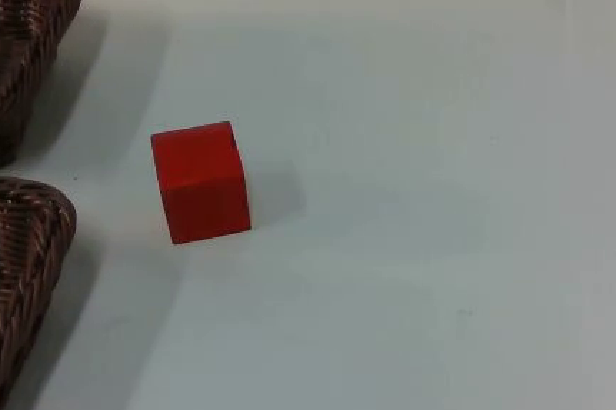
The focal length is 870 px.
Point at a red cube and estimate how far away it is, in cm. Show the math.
Location: (197, 160)
Endpoints: (191, 127), (212, 237)
Apparent size = √((212 − 191)² + (237 − 127)²) = 112 px
Actual size ≈ 6.7 cm
Depth = focal length × actual size ÷ apparent size = 870 × 6.7 ÷ 112 = 52.0 cm
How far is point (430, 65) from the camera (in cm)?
63.1
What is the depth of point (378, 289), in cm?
49.8
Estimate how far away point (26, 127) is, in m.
0.584
